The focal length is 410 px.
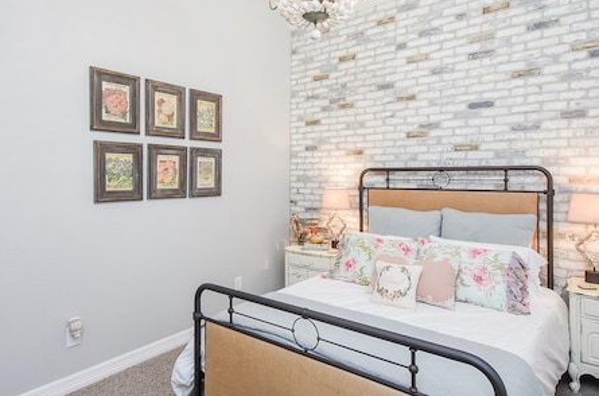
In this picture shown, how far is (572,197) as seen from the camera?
2.76 m

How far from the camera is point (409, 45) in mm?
3596

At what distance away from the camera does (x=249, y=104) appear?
12.8 ft

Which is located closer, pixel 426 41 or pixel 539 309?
pixel 539 309

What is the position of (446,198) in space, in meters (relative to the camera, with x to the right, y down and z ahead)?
(1.19, 0.00, 3.35)

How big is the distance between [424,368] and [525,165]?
6.98 ft

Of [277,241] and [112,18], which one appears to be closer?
[112,18]

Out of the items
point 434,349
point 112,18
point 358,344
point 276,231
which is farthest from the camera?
point 276,231

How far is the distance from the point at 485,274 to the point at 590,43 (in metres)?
1.79

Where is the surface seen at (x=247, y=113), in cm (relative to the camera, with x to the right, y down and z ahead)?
(-51, -80, 386)

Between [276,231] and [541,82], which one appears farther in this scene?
[276,231]

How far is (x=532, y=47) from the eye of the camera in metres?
3.05

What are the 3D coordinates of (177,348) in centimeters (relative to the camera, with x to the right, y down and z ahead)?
(-98, 120, 323)

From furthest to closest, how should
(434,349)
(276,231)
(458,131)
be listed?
(276,231) > (458,131) > (434,349)

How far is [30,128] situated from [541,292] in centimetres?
335

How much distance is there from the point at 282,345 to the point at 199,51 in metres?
2.51

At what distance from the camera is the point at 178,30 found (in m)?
3.17

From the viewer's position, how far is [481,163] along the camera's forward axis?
329 cm

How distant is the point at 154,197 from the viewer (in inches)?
119

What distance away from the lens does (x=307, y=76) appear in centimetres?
427

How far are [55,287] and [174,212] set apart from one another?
3.25 ft

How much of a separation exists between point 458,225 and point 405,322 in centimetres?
118

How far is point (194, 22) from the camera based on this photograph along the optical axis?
3.29 m
